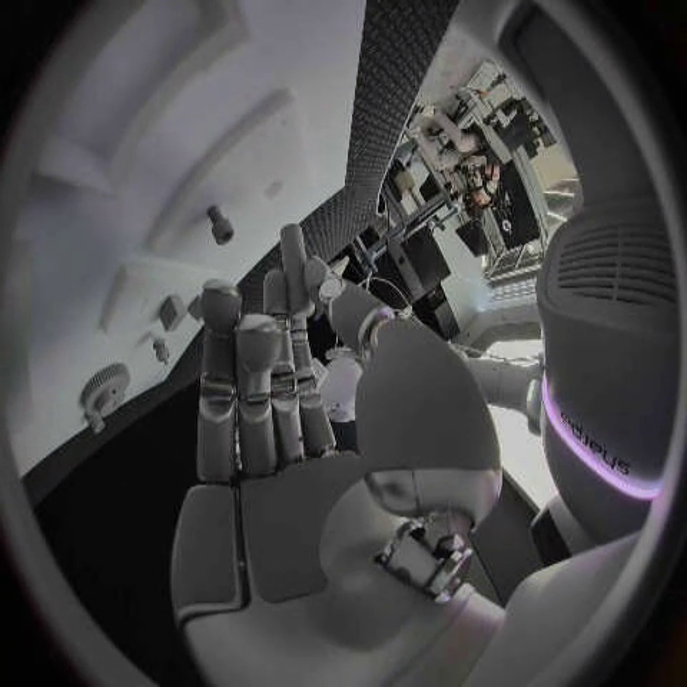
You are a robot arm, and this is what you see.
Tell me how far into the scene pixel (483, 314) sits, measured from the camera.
263 centimetres
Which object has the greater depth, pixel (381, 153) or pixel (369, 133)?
pixel (381, 153)
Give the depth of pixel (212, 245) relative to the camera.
13 centimetres
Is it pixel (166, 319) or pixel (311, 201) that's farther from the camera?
pixel (311, 201)
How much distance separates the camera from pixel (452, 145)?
137 centimetres
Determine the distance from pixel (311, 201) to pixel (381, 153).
12 centimetres
